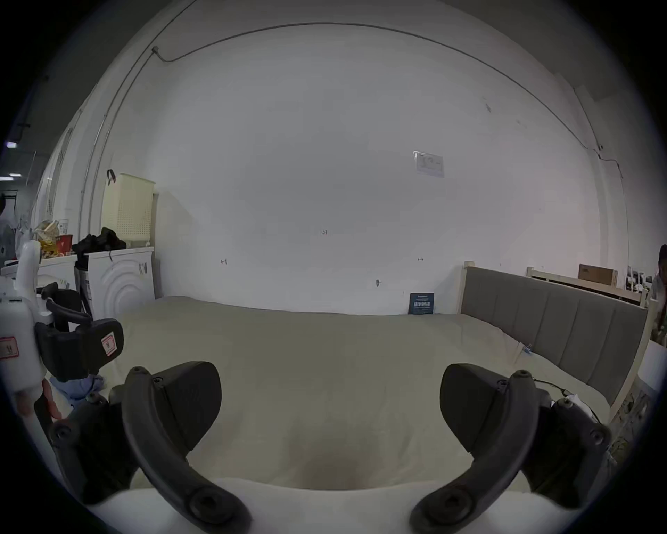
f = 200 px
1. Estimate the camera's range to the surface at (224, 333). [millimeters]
716 millimeters
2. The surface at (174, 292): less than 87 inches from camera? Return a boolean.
true
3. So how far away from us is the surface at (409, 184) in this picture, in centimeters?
109.9 centimeters
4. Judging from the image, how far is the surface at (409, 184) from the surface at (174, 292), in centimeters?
180.5 centimeters
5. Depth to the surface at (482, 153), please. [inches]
41.7 inches
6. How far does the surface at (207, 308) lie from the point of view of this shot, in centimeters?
99.0 centimeters
